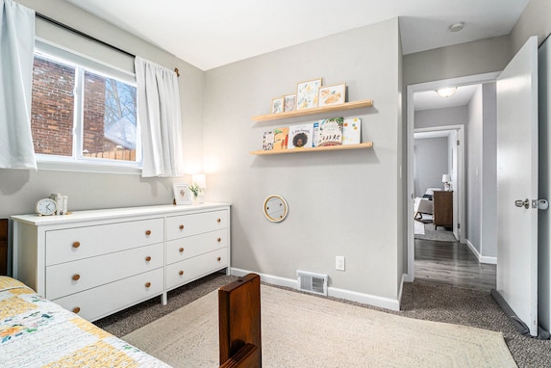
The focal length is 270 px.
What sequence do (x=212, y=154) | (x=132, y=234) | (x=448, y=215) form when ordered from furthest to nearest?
1. (x=448, y=215)
2. (x=212, y=154)
3. (x=132, y=234)

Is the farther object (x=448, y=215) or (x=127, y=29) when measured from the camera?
(x=448, y=215)

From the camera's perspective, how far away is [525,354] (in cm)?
157

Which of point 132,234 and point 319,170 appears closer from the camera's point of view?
point 132,234

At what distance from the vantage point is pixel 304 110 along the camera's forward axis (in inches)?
97.4

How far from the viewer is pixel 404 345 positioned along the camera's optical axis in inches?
66.2

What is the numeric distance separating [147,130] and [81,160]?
62cm

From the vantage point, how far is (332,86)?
2.43 m

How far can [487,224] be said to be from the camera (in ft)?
11.6

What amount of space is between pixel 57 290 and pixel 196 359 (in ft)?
3.15

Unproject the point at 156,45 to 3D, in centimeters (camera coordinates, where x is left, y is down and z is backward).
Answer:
(122, -142, -277)

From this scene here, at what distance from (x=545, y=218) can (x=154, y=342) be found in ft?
8.83

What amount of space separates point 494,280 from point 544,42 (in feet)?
7.63

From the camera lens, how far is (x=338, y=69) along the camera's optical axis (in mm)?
2455

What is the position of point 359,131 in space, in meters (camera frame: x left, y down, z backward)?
(-0.73, -0.46, -2.30)

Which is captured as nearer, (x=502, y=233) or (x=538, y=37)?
(x=538, y=37)

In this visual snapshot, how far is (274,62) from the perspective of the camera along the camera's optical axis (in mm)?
2803

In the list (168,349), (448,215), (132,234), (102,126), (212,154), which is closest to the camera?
(168,349)

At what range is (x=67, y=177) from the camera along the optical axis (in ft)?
6.96

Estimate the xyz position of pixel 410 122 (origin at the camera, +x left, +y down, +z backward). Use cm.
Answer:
(-144, -65, -281)

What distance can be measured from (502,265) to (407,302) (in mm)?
858

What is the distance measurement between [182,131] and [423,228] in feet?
18.5

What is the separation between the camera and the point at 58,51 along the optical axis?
2079 mm
